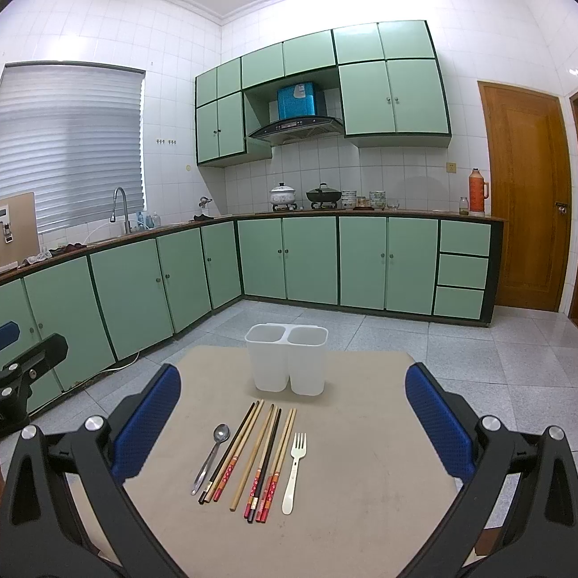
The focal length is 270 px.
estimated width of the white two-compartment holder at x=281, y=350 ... 14.1 centimetres.
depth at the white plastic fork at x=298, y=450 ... 37.9 centimetres.
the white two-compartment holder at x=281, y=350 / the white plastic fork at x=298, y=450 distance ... 18.3 centimetres.
